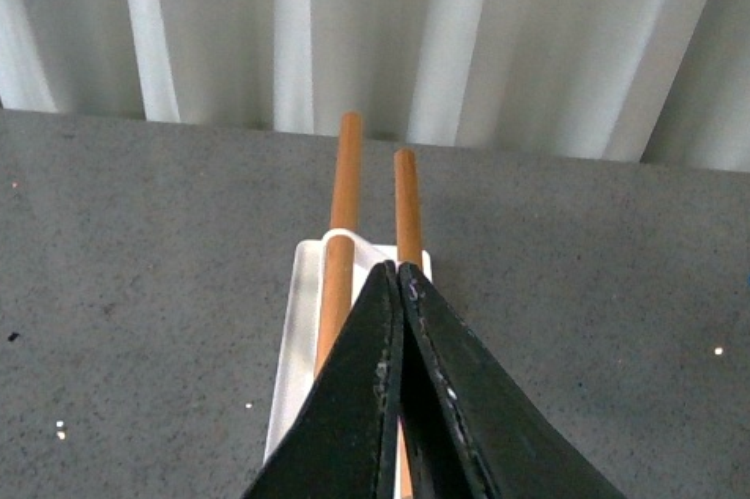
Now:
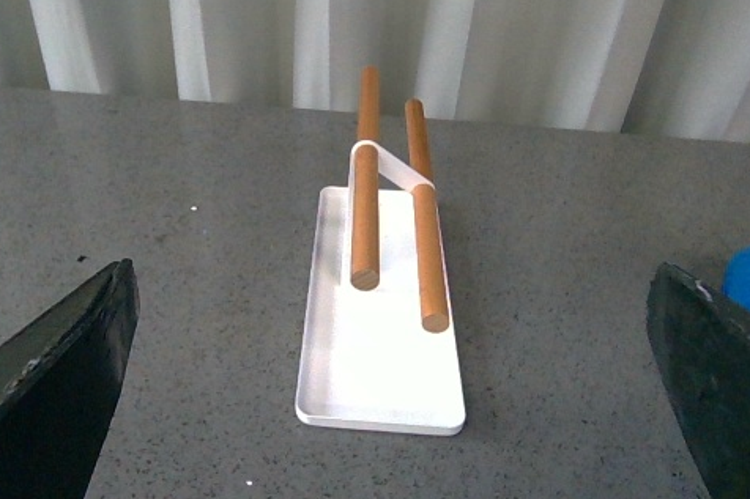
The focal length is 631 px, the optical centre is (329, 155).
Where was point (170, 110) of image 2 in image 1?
[134, 135]
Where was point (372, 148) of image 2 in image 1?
[347, 240]
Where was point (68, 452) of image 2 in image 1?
on the gripper
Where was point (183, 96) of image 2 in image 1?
[150, 117]
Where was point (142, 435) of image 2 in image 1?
out of view
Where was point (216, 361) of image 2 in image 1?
[159, 486]
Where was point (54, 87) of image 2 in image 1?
[6, 104]
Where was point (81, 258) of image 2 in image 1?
[12, 337]
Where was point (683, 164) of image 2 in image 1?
[713, 204]
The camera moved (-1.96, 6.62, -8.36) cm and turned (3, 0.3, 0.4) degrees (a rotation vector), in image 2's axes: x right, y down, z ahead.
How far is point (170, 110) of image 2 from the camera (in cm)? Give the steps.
Same point in image 1: (134, 135)
Lens distortion: small
Corrected for the turn = (134, 135) rotated by (-3, -0.3, -0.4) degrees = (130, 169)
Parallax in y = 169 - 110 = 59 px
Pixels from centre = 169 - 155 = 14 px
Depth = (focal length * move down - pixels from centre * move ahead) / parallax = (631 * 6.62 - 14 * (-8.36)) / 59 = (4177.22 - (-117.04)) / 59 = 4294.26 / 59 = 72.8 cm
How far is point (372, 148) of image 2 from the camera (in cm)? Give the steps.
Same point in image 1: (347, 240)
Lens distortion: small
Corrected for the turn = (347, 240) rotated by (-3, -0.3, -0.4) degrees = (345, 274)
Parallax in y = 274 - 148 = 126 px
Pixels from centre = 274 - 155 = 119 px
Depth = (focal length * move down - pixels from centre * move ahead) / parallax = (631 * 6.62 - 119 * (-8.36)) / 126 = (4177.22 - (-994.84)) / 126 = 5172.06 / 126 = 41.0 cm
